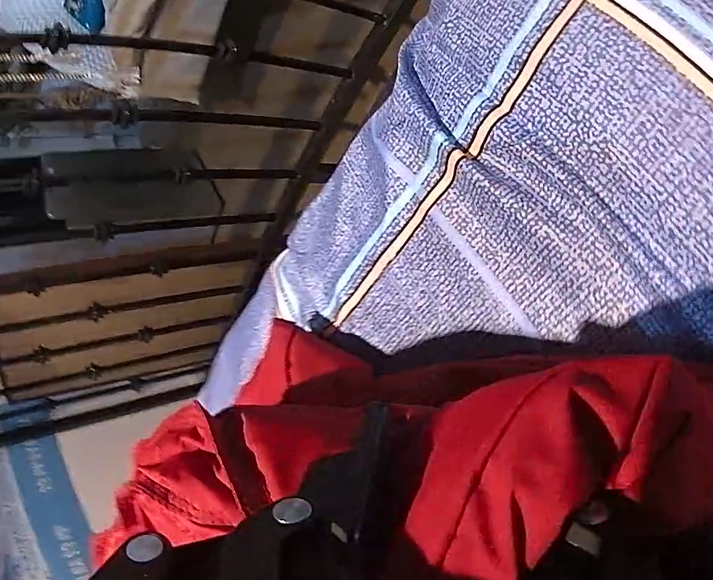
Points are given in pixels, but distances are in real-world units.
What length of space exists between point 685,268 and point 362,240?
7.73 inches

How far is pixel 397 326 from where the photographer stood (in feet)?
0.998

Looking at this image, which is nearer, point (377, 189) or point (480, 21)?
point (480, 21)

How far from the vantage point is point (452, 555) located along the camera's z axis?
0.266 feet

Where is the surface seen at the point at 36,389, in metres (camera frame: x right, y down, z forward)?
(-0.782, 0.231, 1.006)

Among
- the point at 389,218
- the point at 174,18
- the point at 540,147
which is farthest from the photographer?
the point at 174,18

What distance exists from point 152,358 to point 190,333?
0.394 ft

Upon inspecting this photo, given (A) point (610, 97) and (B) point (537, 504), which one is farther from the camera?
(A) point (610, 97)

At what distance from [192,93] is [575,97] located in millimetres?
1102

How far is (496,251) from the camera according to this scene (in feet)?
0.783

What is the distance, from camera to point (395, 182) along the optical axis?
11.21 inches

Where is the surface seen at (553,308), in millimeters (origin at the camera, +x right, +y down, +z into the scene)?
(91, 9, 219)

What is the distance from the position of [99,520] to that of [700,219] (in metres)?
1.392

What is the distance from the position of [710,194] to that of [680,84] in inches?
1.83

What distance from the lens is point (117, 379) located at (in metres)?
1.175

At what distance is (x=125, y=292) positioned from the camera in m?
0.942

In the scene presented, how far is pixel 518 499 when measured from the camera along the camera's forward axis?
3.10 inches

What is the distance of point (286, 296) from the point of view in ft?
1.341

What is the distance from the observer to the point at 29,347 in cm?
88.3

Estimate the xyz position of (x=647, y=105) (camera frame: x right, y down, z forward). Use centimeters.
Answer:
(11.5, -7.6, 16.7)

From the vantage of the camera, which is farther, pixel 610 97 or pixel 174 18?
pixel 174 18

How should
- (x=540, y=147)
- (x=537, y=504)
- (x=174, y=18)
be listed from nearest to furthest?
(x=537, y=504)
(x=540, y=147)
(x=174, y=18)
